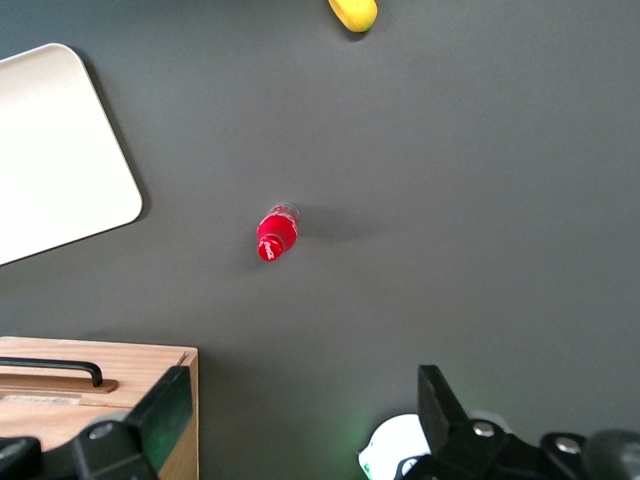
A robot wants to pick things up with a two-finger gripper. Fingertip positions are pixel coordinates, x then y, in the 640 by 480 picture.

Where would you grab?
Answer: [[253, 230], [295, 248]]

